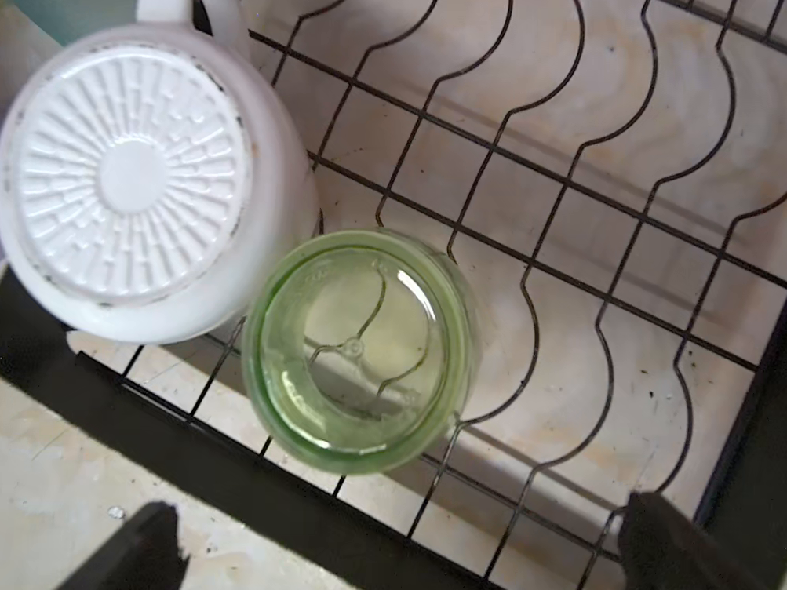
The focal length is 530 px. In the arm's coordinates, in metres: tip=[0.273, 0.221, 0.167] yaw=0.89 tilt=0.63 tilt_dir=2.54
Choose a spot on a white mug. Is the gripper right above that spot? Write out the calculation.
White mug: pixel (134, 191)
Going straight down, the gripper lands at: (409, 476)
Error right in the picture ≈ -0.081 m
Error up in the picture ≈ 0.075 m
Picture right, in the arm's axes = (cos(yaw), sin(yaw)) = (cos(0.89), sin(0.89)) = (0.629, 0.777)
Picture up, in the arm's axes = (-sin(yaw), cos(yaw)) = (-0.777, 0.629)
Move = error right · picture right + error up · picture up = -0.081 · (0.629, 0.777) + 0.075 · (-0.777, 0.629) = (-0.109, -0.016) m
New position = tip + move = (0.273, 0.221) + (-0.109, -0.016) = (0.164, 0.205) m
Length of the move = √((-0.109)² + (-0.016)²) = 0.110 m
Lined up (within 0.02 m)? 0.110 ≥ 0.02, so no
